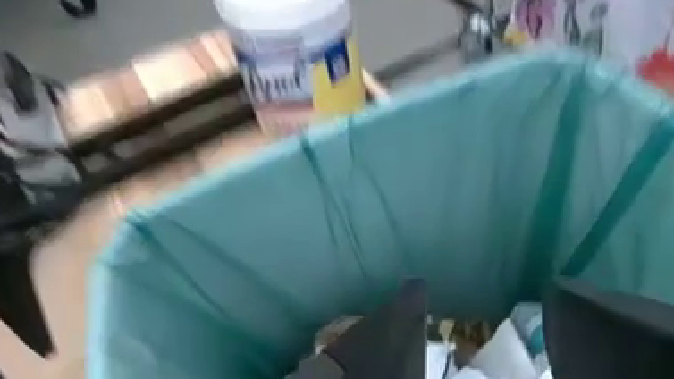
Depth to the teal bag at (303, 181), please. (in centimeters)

23.9 centimetres.

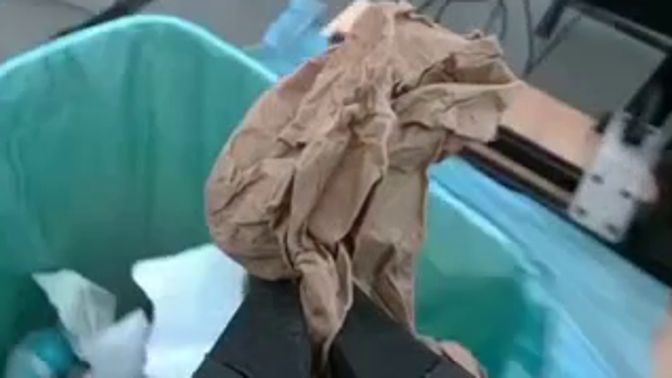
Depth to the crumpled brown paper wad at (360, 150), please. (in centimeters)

10.0 centimetres.

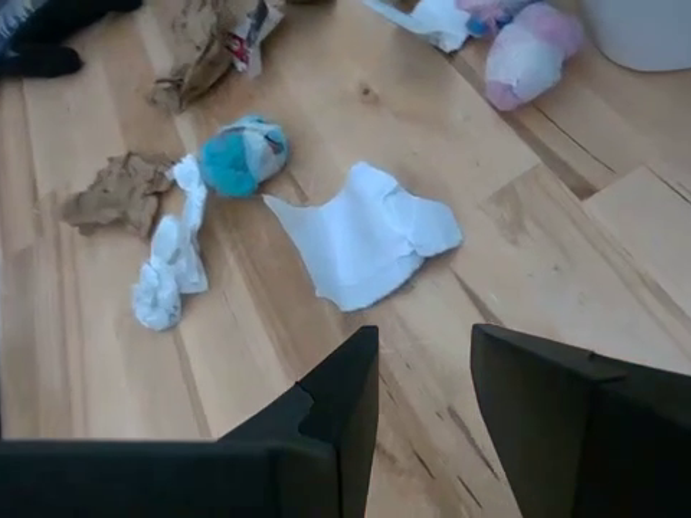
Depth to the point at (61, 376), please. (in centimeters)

30.8 centimetres.

